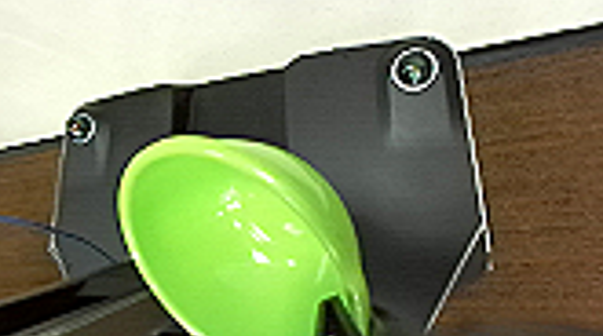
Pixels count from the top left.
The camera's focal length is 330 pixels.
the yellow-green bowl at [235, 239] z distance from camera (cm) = 18.0
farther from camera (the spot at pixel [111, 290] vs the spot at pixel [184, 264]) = spot at pixel [111, 290]
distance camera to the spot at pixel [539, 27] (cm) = 62.6
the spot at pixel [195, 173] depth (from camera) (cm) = 16.4
